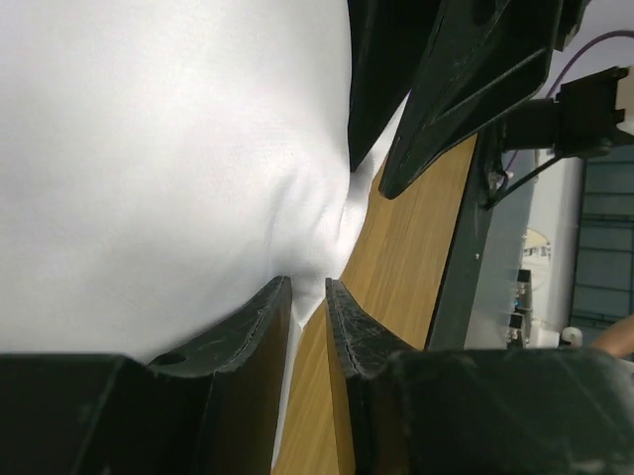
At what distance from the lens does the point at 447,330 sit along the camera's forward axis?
1.288 ft

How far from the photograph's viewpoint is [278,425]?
16.3 centimetres

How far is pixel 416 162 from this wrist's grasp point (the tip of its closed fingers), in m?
0.070

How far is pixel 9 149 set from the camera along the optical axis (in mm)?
82

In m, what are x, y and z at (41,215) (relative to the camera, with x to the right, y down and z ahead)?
(-0.064, -0.006, 0.088)

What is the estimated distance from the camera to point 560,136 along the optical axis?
447mm

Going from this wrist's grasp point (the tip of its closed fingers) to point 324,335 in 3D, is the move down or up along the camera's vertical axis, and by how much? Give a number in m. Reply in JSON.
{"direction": "down", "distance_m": 0.030}

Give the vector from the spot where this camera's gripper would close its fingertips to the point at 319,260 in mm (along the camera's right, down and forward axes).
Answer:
(6, -8, 22)

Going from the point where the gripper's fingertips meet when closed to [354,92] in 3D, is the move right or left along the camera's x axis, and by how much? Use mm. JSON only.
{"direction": "right", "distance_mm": 20}

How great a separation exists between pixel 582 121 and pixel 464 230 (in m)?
0.182

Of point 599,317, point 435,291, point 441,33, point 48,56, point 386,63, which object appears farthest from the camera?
point 599,317

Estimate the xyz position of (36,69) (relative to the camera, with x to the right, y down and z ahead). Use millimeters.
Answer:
(-62, -38, 84)

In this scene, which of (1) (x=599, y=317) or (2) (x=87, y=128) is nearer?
(2) (x=87, y=128)

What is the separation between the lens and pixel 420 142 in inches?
6.08

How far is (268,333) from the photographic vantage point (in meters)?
0.100

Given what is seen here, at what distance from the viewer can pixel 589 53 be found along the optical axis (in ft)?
2.195

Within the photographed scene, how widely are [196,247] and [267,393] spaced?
0.161 ft

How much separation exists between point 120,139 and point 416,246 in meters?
0.233

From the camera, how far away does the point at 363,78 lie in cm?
15.3

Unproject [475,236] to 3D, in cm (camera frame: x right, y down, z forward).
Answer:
(18.3, -0.8, 45.6)

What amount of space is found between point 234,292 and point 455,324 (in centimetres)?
34.3

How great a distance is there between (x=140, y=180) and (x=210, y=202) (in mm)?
24

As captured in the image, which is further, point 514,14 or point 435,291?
point 435,291

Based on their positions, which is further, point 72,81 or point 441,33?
point 441,33

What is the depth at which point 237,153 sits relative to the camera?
130mm

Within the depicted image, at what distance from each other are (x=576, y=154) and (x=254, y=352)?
0.493m

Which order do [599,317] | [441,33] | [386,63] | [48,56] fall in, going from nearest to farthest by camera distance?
[48,56] < [441,33] < [386,63] < [599,317]
